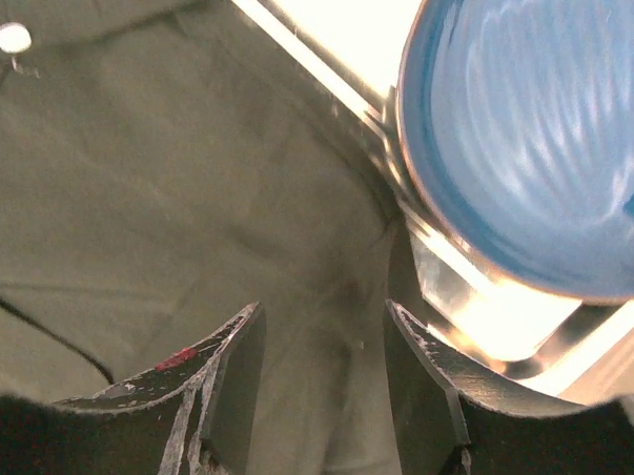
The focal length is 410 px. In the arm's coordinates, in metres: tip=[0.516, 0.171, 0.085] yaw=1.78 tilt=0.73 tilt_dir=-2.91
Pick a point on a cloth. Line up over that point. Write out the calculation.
Cloth: pixel (208, 189)
Where the gripper would land: (327, 280)
Error right in the picture: about -0.058 m
Error up in the picture: about 0.044 m
Picture right, in the arm's axes = (cos(yaw), sin(yaw)) = (cos(1.78), sin(1.78)) = (-0.208, 0.978)
Picture up, in the arm's axes = (-sin(yaw), cos(yaw)) = (-0.978, -0.208)
Move = error right * picture right + error up * picture up = -0.058 * (-0.208, 0.978) + 0.044 * (-0.978, -0.208) = (-0.031, -0.066) m
Target = tip + move = (0.516, 0.171) + (-0.031, -0.066) = (0.485, 0.105) m
Distance to move = sqrt((-0.031)^2 + (-0.066)^2) = 0.073 m
Lined up already (within 0.02 m)? 0.073 >= 0.02, so no
